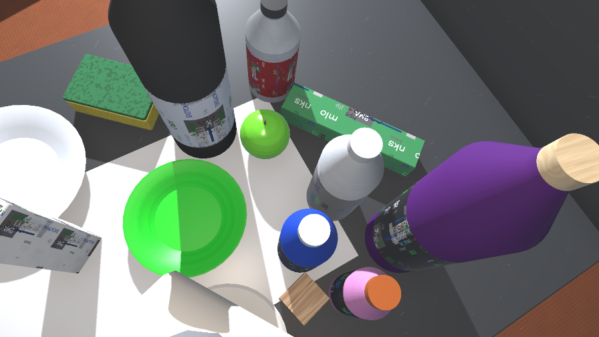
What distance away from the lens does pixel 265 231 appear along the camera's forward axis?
1.606 ft

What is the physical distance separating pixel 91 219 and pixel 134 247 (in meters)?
0.076

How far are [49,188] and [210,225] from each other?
8.33 inches

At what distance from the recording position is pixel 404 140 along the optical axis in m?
0.509

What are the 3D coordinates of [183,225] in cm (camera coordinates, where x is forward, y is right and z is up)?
(47.9, -14.9, -7.3)

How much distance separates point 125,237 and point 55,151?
0.530ft

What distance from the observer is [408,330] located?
466 millimetres

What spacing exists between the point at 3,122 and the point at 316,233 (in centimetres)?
44.7

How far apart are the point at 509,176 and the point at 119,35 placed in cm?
30.4

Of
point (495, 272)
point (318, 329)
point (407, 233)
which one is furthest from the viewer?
point (495, 272)

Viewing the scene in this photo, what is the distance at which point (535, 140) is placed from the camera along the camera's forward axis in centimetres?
56.0

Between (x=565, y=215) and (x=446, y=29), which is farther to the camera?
(x=446, y=29)

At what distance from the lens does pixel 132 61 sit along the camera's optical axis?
1.054 ft

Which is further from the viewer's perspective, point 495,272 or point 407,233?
point 495,272

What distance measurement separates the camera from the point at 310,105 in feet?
1.685

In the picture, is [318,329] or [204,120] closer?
[204,120]

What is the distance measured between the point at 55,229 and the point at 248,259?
214 millimetres

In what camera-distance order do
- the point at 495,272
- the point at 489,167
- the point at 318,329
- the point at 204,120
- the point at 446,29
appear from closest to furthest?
the point at 489,167, the point at 204,120, the point at 318,329, the point at 495,272, the point at 446,29

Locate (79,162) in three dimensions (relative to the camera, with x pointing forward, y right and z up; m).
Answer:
(0.479, -0.283, 0.007)

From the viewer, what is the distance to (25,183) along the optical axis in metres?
0.478

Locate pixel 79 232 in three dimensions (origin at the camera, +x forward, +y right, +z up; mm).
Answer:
(413, -244, -71)

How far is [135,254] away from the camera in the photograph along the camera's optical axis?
44.7 cm

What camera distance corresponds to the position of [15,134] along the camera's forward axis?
496 millimetres
